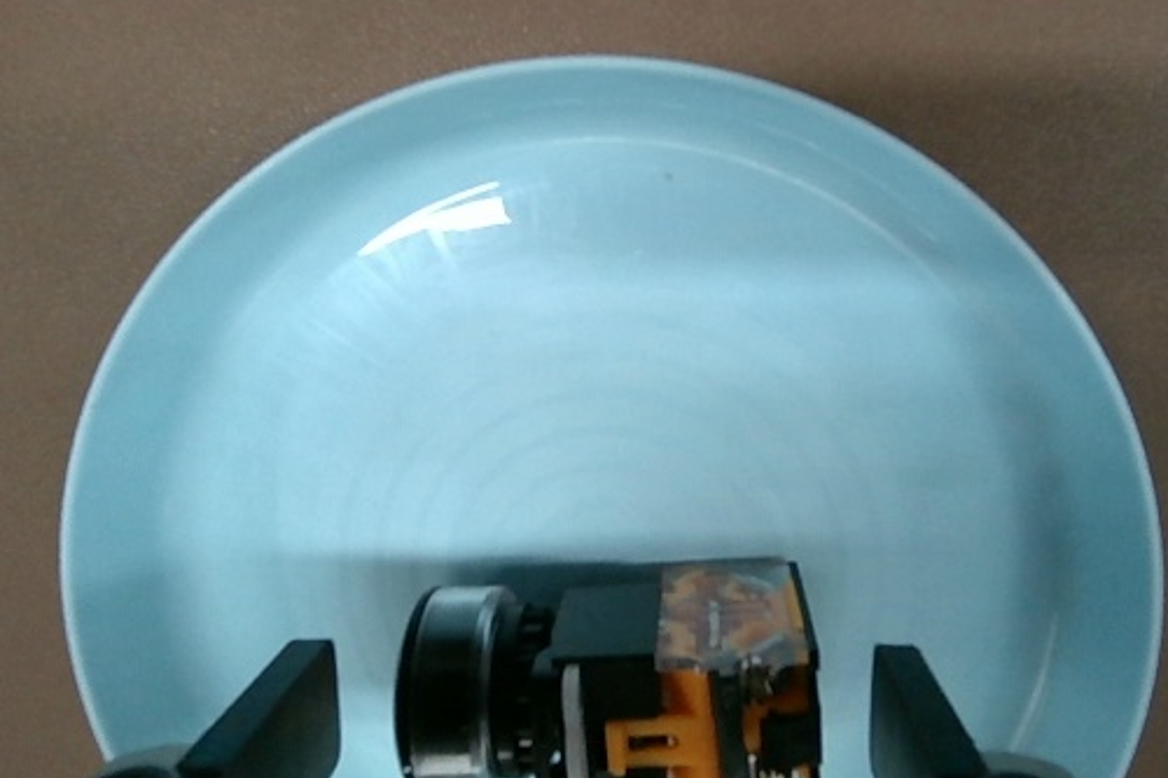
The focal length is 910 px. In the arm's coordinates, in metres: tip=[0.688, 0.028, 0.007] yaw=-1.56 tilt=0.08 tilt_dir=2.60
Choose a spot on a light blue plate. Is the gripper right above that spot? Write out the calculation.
Light blue plate: at (608, 318)
Where the gripper would land: (604, 693)
Error right in the image ≈ 0.003 m
Error up in the image ≈ 0.068 m
Image right, in the arm's axes = (cos(yaw), sin(yaw)) = (cos(-1.56), sin(-1.56)) = (0.011, -1.000)
Image up, in the arm's axes = (-sin(yaw), cos(yaw)) = (1.000, 0.011)
Move = error right × image right + error up × image up = 0.003 × (0.011, -1.000) + 0.068 × (1.000, 0.011) = (0.068, -0.002) m
Target = tip + move = (0.688, 0.028) + (0.068, -0.002) = (0.756, 0.026) m
Distance to move = √(0.068² + (-0.002)²) = 0.068 m
Lined up (within 0.02 m)? 0.068 ≥ 0.02, so no
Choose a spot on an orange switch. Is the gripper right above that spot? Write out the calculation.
Orange switch: at (613, 699)
Where the gripper would land: (604, 693)
Error right in the image ≈ 0.004 m
Error up in the image ≈ 0.013 m
Image right, in the arm's axes = (cos(yaw), sin(yaw)) = (cos(-1.56), sin(-1.56)) = (0.011, -1.000)
Image up, in the arm's axes = (-sin(yaw), cos(yaw)) = (1.000, 0.011)
Move = error right × image right + error up × image up = 0.004 × (0.011, -1.000) + 0.013 × (1.000, 0.011) = (0.013, -0.004) m
Target = tip + move = (0.688, 0.028) + (0.013, -0.004) = (0.701, 0.024) m
Distance to move = √(0.013² + (-0.004)²) = 0.014 m
Lined up (within 0.02 m)? 0.014 < 0.02, so yes
